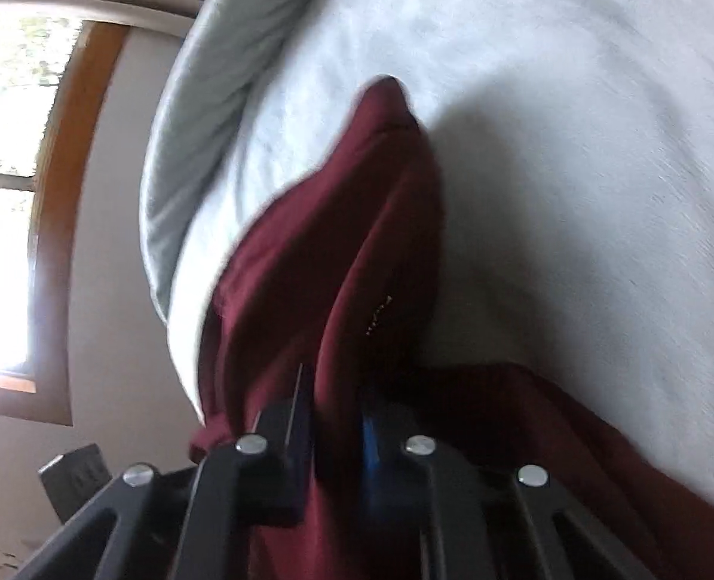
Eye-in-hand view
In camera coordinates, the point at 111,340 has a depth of 979 millimeters.
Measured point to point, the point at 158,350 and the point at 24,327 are 495 millimeters apart.
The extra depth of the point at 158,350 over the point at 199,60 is 749 millimeters.
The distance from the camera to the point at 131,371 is 1048 millimeters.
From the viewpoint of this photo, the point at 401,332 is 132 millimeters away.
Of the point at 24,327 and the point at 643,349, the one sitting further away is the point at 24,327.
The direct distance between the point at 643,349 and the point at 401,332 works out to 83 millimeters.
